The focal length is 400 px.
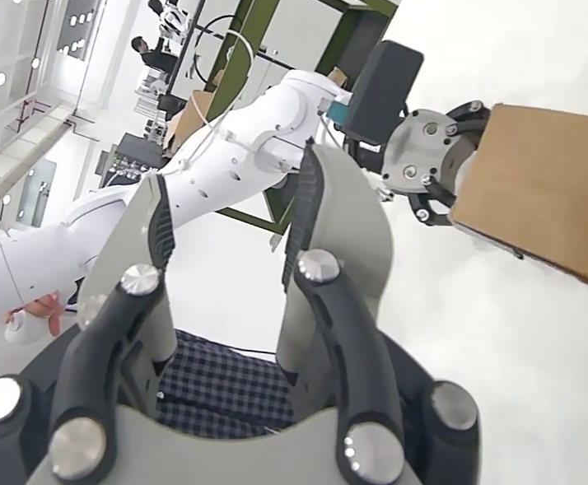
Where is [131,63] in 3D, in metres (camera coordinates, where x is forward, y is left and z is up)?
(5.298, 2.438, 2.637)

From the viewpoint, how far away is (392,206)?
1.556 ft

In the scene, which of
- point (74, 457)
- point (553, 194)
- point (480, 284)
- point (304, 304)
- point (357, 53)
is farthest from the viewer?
point (357, 53)

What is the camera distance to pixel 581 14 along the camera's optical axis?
1.015 feet

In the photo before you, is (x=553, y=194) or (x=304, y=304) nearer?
(x=304, y=304)

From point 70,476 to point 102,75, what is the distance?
6663 mm

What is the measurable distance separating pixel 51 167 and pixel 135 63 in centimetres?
196.5

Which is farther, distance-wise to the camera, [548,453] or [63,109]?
[63,109]

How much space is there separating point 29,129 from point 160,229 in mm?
6742

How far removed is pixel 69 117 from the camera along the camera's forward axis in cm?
540.2

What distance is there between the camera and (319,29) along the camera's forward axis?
3.530 feet

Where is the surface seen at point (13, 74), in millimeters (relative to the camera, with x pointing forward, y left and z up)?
(5051, 4208, 2463)

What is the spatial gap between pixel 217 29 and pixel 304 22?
40.8 cm

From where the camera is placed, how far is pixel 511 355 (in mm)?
319

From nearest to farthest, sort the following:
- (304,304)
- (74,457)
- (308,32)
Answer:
(74,457), (304,304), (308,32)

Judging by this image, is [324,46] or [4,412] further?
[324,46]

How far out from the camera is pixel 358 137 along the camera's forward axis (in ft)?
0.891

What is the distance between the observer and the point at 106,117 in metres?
5.454

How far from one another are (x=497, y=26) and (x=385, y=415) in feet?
1.454

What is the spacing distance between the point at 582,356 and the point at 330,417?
0.274 m

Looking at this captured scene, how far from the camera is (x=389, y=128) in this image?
269 millimetres

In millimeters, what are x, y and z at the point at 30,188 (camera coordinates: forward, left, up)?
(5153, 3795, 722)

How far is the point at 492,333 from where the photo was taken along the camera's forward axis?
1.103ft
